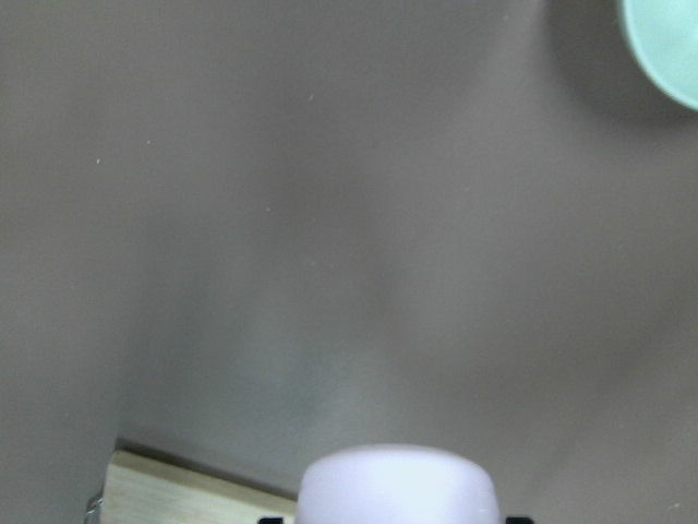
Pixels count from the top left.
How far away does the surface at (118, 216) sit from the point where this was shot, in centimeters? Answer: 35 centimeters
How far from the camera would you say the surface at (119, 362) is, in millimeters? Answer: 414 millimeters
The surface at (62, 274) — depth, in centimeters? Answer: 38 centimeters
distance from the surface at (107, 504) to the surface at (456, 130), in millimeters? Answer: 451 millimeters
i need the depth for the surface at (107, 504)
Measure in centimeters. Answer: 47 centimeters
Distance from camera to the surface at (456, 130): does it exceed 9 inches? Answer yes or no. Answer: yes
